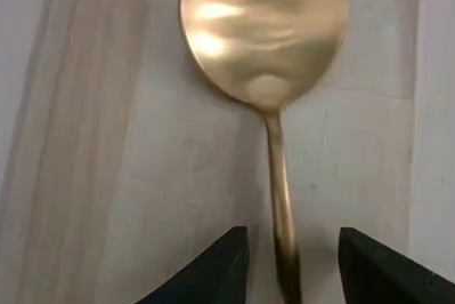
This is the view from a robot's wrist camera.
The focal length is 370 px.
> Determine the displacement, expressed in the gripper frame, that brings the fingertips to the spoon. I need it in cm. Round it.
1cm left, then 6cm up, then 2cm forward
